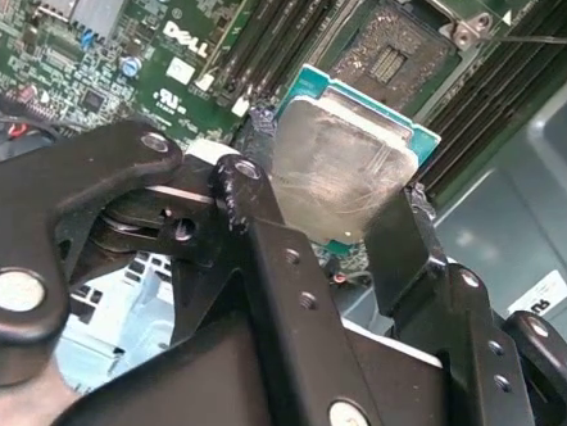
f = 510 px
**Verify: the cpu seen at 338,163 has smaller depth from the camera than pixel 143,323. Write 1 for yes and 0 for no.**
1

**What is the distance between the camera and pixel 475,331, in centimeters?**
Maybe 9.4 cm.

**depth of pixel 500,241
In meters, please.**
Depth: 0.273 m.

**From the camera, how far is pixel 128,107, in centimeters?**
Approximately 30.4 cm.

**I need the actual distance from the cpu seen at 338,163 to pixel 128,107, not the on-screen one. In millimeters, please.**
~199 mm

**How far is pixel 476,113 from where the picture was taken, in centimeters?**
Roughly 29.6 cm.

